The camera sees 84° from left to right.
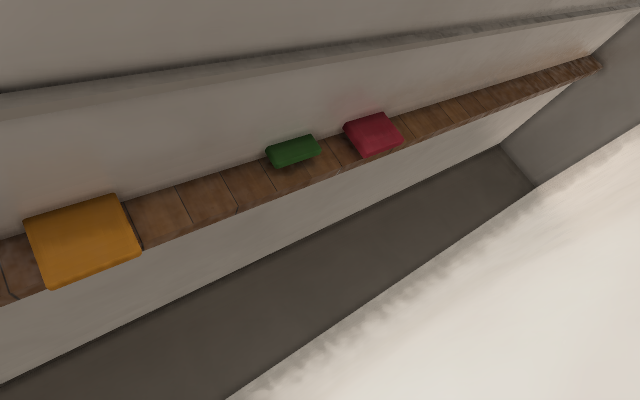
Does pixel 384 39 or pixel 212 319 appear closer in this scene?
pixel 384 39

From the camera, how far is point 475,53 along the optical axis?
4.054 feet

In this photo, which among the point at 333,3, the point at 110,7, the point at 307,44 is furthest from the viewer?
the point at 307,44

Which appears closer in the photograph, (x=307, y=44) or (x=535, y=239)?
(x=535, y=239)

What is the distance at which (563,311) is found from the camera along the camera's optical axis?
20.3cm

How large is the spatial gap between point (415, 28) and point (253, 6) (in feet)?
1.591

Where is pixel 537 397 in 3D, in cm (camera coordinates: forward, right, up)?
(13.9, 8.6, -7.8)

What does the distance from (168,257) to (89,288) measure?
0.216m

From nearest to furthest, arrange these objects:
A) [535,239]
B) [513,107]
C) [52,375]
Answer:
[535,239], [52,375], [513,107]

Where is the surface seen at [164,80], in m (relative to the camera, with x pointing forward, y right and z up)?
(0.564, -0.247, 0.190)

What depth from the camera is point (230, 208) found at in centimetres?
91.3

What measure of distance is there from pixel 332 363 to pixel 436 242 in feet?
5.962

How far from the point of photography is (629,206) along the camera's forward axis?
0.344 m

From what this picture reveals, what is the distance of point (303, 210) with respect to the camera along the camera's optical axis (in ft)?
4.841

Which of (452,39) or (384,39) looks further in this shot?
(452,39)

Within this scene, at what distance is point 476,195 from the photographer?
8.464ft

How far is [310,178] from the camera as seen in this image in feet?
3.435

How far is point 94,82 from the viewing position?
1.702 ft

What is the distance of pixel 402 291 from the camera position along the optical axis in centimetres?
110.7

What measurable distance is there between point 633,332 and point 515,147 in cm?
315.2

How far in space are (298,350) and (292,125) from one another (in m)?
1.062

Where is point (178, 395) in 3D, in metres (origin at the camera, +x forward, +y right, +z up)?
(1.404, -0.560, -0.774)

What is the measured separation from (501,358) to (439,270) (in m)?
0.849
